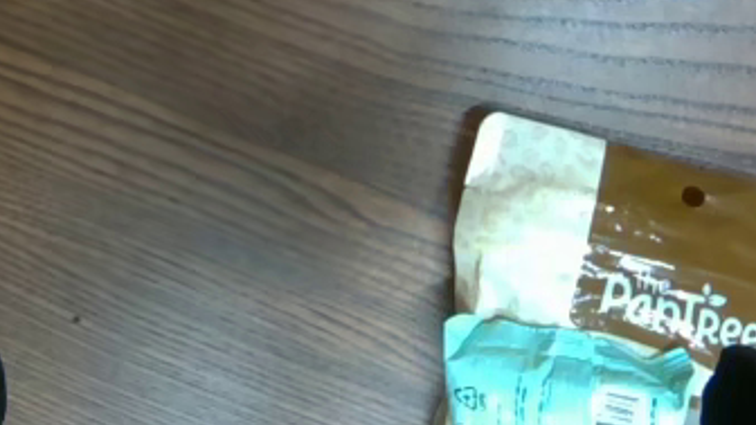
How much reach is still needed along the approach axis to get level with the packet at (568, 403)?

101 mm

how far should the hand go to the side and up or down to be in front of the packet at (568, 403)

right by 73 mm, then down by 114 mm

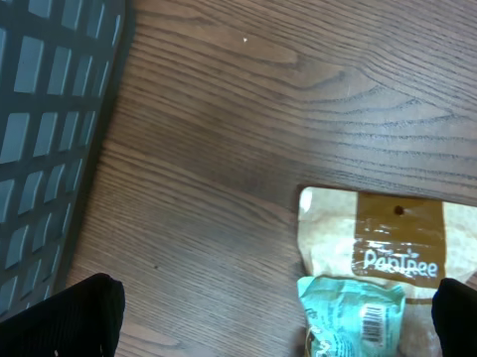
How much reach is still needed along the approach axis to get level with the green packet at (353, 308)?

103 mm

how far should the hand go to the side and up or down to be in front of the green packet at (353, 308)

right by 60 mm, then down by 121 mm

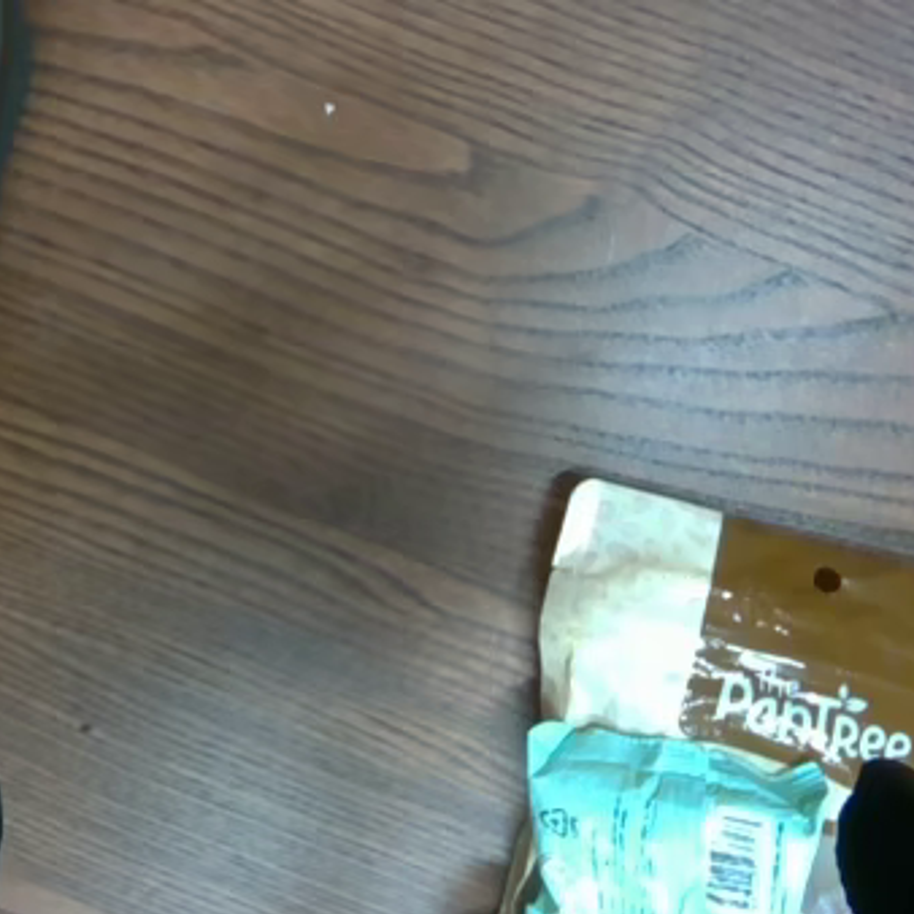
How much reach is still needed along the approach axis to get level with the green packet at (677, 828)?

101 mm

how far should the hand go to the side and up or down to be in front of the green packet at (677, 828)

right by 73 mm, then down by 114 mm

